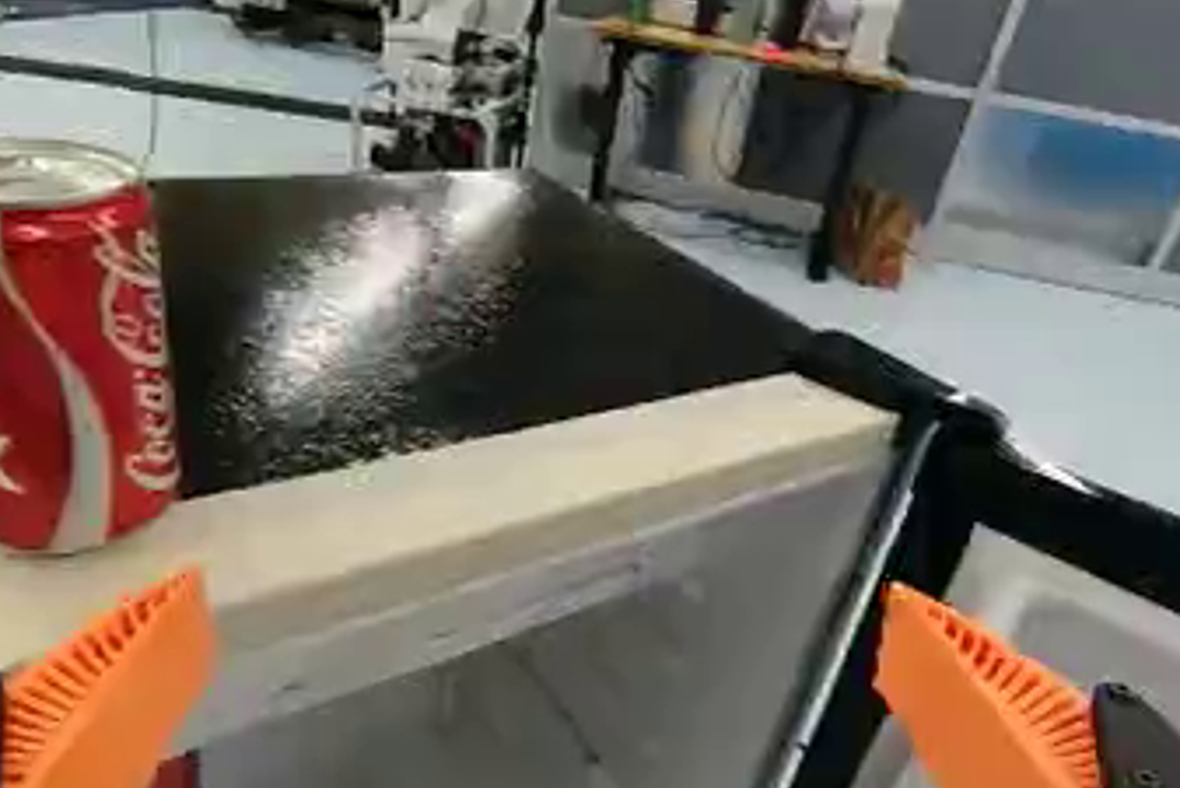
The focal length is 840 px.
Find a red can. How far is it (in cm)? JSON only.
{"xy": [36, 362], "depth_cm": 20.4}
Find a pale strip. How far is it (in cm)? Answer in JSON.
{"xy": [554, 537], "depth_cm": 29.2}
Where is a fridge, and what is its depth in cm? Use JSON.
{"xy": [418, 292], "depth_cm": 43.6}
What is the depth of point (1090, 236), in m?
3.291
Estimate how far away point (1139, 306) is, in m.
3.324
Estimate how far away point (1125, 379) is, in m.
2.634
